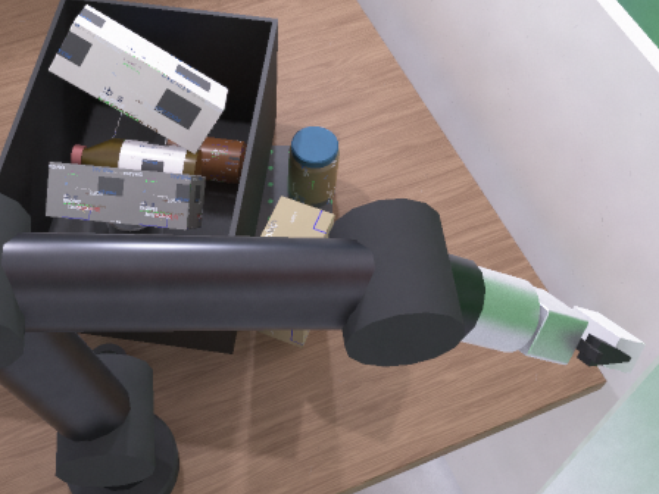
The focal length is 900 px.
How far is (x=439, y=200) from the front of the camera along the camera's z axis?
1.35m

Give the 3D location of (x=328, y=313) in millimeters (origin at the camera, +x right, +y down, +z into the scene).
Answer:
(-1, 56, 756)

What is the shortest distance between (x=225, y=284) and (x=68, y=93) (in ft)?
2.24

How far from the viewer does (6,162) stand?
3.538ft

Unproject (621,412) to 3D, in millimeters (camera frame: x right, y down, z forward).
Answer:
(688, 391, 2182)

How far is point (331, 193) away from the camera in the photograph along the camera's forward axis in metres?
1.31

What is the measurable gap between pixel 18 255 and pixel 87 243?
54mm

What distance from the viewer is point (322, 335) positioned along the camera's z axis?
4.001ft

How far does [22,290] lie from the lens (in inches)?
26.43

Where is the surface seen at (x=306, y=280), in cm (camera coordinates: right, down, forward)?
(-1.9, 2.7, 74.2)

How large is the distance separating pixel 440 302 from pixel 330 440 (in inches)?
17.68

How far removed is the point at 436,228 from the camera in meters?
0.80

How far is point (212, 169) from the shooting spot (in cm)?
129.5

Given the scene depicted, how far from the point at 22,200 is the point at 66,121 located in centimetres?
18.7

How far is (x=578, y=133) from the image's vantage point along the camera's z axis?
116.4 cm

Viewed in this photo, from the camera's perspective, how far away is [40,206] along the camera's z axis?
122.4 centimetres
